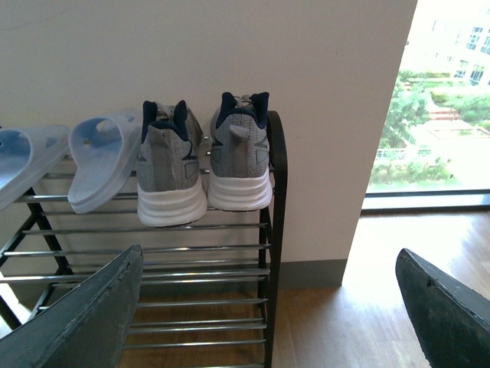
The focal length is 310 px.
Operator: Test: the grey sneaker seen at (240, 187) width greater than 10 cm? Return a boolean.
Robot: False
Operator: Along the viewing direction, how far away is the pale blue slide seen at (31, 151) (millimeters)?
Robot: 397 mm
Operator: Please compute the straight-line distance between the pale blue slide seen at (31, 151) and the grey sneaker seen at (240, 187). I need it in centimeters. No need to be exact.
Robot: 28 cm
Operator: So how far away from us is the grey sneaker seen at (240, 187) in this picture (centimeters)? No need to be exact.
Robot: 34 cm
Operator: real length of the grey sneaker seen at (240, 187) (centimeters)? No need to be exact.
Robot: 14 cm
